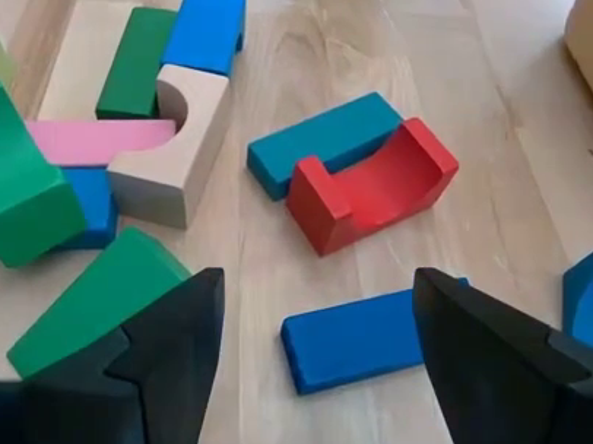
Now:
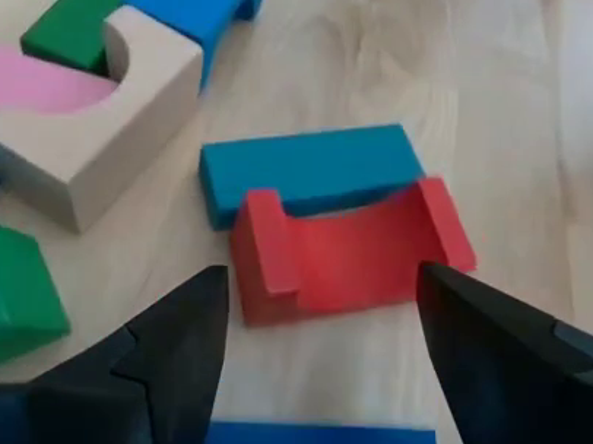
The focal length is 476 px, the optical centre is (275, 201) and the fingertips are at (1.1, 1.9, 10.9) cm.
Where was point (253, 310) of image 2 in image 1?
[322, 244]
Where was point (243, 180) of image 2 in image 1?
[284, 159]
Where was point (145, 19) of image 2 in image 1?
[182, 70]
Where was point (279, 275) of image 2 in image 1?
[339, 210]
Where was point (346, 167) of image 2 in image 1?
[351, 130]
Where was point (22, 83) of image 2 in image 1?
[113, 138]
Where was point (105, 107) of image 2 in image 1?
[185, 134]
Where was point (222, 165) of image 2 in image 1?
[266, 153]
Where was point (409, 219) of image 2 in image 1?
[407, 153]
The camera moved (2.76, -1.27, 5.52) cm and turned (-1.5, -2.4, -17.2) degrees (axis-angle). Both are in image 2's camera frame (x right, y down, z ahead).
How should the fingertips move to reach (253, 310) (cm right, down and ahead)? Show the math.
Match in image 1: (322, 244)
Lens distortion: small
With the camera's turn undone = (322, 244) rotated by (1.5, 2.4, 17.2) degrees = (329, 247)
Parallax in x = 329 - 253 = 76 px
Pixels from centre = 329 - 275 = 54 px
Depth = (focal length * move right - pixels from centre * move ahead) / parallax = (476 * 2.76 - 54 * 5.52) / 76 = (1313.76 - 298.08) / 76 = 1015.68 / 76 = 13.4 cm
Right of the camera = (x - centre x) * depth / focal length = (253 - 275) * 13.4 / 476 = -0.6 cm
Down from the camera = (y - centre y) * depth / focal length = (310 - 201) * 13.4 / 476 = 3.1 cm
From the fingertips = (right, down, depth) - fingertips = (-0.6, 3.1, 13.4) - (1.1, 1.9, 10.9) = (-1.7, 1.2, 2.5) cm
Between the fingers? no
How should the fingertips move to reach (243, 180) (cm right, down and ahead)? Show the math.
Match in image 1: (284, 159)
Lens distortion: small
With the camera's turn undone = (284, 159) rotated by (1.5, 2.4, 17.2) degrees = (318, 154)
Parallax in x = 318 - 243 = 75 px
Pixels from centre = 318 - 275 = 43 px
Depth = (focal length * move right - pixels from centre * move ahead) / parallax = (476 * 2.76 - 43 * 5.52) / 75 = (1313.76 - 237.36) / 75 = 1076.4 / 75 = 14.4 cm
Right of the camera = (x - centre x) * depth / focal length = (243 - 275) * 14.4 / 476 = -1.0 cm
Down from the camera = (y - centre y) * depth / focal length = (180 - 201) * 14.4 / 476 = -0.6 cm
From the fingertips = (right, down, depth) - fingertips = (-1.0, -0.6, 14.4) - (1.1, 1.9, 10.9) = (-2.1, -2.5, 3.5) cm
Between the fingers? no
